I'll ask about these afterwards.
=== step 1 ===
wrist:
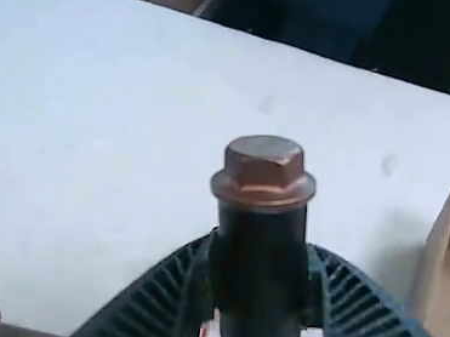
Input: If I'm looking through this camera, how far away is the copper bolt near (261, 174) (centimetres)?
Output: It's about 11.2 cm away.
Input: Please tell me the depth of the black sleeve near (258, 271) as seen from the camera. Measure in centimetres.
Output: Roughly 11.8 cm.
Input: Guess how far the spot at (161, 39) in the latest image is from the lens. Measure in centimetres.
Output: Depth: 53.4 cm.
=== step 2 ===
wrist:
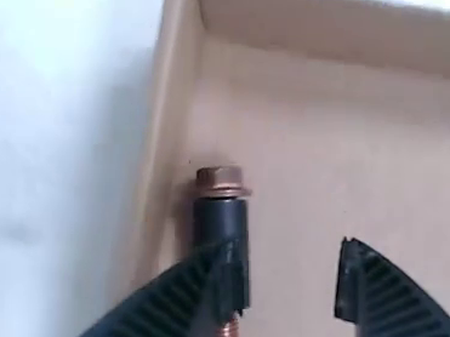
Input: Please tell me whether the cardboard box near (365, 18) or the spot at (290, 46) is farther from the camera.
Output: Looks like the spot at (290, 46).
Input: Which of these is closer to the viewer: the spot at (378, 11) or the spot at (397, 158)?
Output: I'd say the spot at (378, 11).
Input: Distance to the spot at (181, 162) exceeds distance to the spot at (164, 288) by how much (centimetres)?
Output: The spot at (181, 162) sits 7.3 cm further back.
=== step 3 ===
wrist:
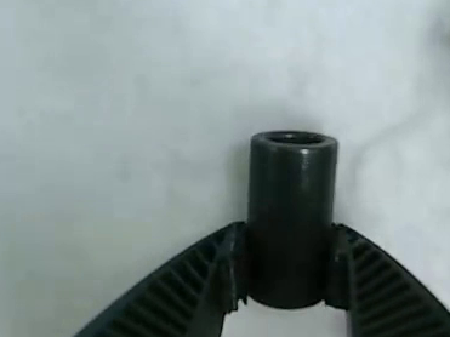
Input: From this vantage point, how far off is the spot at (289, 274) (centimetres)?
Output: Its depth is about 12.2 cm.
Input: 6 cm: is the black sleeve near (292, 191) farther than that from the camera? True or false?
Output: true
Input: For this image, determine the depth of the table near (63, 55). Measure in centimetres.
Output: The table near (63, 55) sits about 13.7 cm away.
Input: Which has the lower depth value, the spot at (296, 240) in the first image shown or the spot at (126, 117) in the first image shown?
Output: The spot at (296, 240) in the first image shown, by the look of it.
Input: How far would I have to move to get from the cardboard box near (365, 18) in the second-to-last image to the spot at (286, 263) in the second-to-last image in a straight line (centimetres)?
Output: I get 8.4 cm.
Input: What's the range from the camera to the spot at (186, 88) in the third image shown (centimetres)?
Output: Roughly 13.1 cm from the viewpoint.
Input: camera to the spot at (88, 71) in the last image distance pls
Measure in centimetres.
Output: About 13.6 cm from the camera.
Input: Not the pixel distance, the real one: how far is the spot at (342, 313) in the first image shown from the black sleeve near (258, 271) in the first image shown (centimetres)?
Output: My estimate is 2.3 cm.
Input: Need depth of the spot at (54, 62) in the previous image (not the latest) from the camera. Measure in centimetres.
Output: Maybe 19.1 cm.
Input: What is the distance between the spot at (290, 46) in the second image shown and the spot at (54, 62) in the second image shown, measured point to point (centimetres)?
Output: Looks like 8.0 cm.
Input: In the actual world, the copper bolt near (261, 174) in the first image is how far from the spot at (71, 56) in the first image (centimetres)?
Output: Somewhere around 42.2 cm.
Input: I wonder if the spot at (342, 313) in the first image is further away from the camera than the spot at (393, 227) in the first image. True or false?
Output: false
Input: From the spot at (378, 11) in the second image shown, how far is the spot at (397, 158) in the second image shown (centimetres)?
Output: Around 5.9 cm, point to point.
